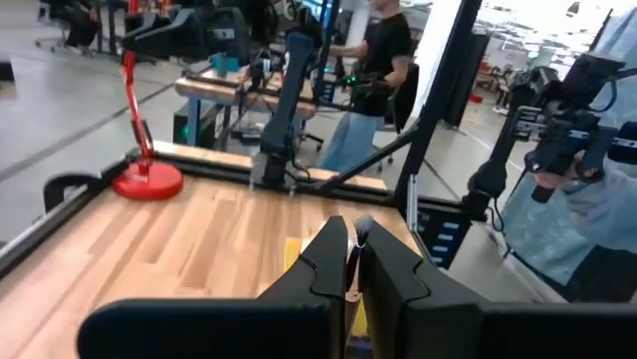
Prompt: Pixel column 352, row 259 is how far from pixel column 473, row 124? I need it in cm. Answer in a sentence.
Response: From pixel column 473, row 124 to pixel column 352, row 259 it is 593.3 cm.

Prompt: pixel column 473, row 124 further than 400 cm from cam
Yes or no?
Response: Yes

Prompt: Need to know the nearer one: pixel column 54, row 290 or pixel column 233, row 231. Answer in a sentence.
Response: Weighing pixel column 54, row 290 against pixel column 233, row 231 for camera distance, the nearer is pixel column 54, row 290.

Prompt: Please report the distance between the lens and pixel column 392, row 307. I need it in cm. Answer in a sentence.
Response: In this image, the depth of pixel column 392, row 307 is roughly 6.4 cm.

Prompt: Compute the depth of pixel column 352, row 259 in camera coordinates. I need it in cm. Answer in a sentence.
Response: The estimated depth of pixel column 352, row 259 from the camera is 9.4 cm.

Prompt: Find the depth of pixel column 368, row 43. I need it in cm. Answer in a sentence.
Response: The distance from the camera to pixel column 368, row 43 comes out to 199.5 cm.

